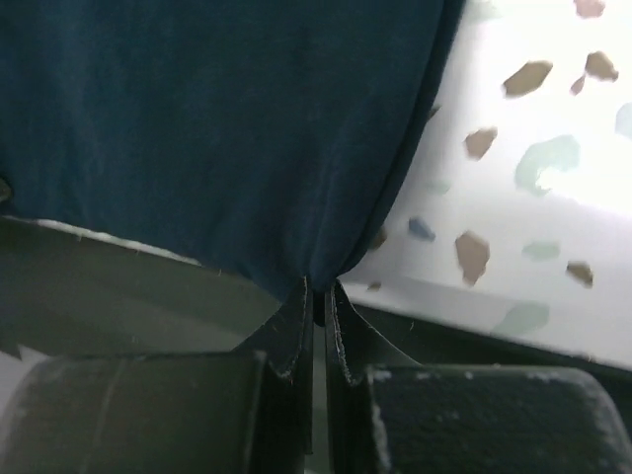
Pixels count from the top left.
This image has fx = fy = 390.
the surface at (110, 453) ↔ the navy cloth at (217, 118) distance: 0.15 m
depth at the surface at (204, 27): 0.15 m
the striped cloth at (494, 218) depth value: not visible
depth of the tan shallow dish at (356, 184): can't see any tan shallow dish
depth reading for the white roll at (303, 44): no white roll visible
